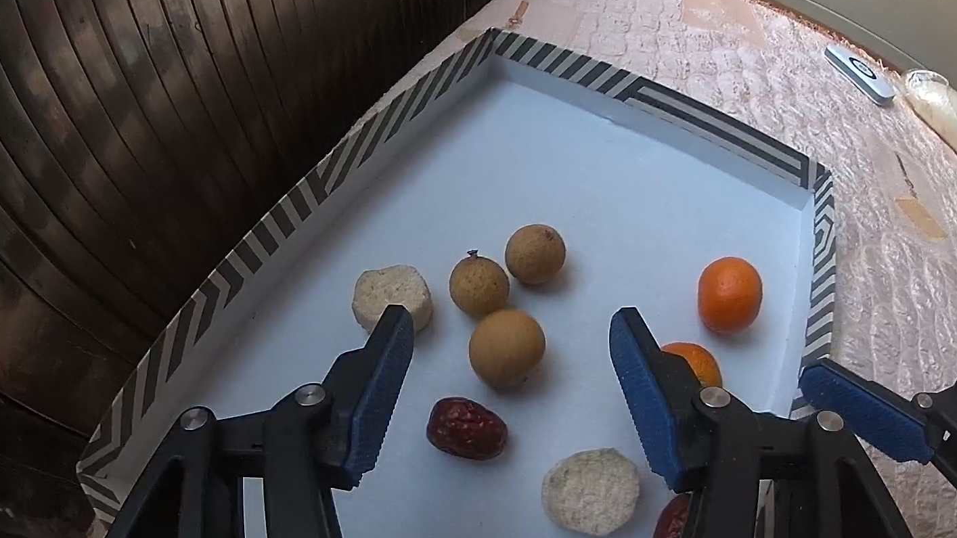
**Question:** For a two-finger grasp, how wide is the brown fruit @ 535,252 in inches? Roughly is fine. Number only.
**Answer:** 1

